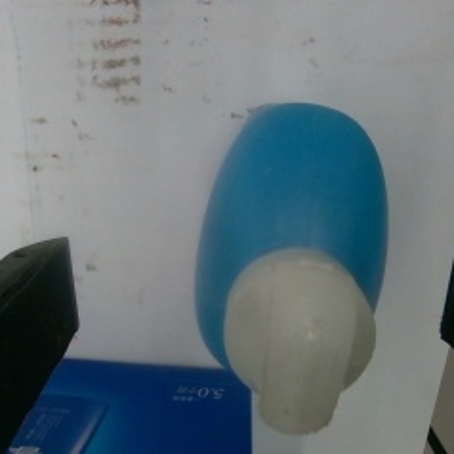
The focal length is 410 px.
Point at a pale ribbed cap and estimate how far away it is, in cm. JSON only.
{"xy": [300, 277], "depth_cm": 8.8}
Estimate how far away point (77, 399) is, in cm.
27.1
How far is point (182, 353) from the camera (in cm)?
30.8
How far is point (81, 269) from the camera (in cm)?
29.5
